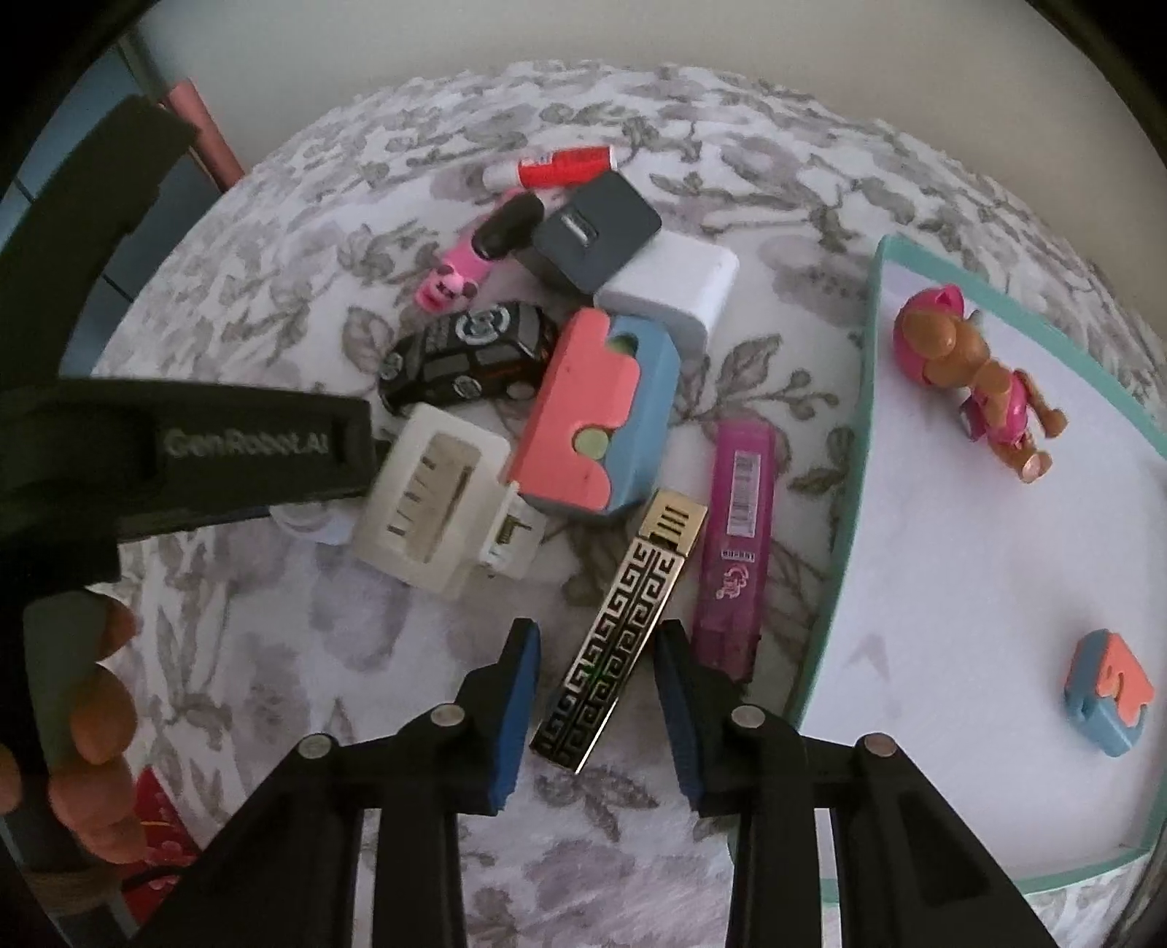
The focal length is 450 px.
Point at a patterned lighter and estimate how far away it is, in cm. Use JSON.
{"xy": [585, 699], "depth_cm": 11.1}
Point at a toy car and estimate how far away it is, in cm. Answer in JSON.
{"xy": [483, 354], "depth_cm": 13.9}
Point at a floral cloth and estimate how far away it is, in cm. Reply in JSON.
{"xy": [269, 639], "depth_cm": 14.2}
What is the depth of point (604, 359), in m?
0.135
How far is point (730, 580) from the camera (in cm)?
12.0
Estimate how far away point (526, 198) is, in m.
0.151
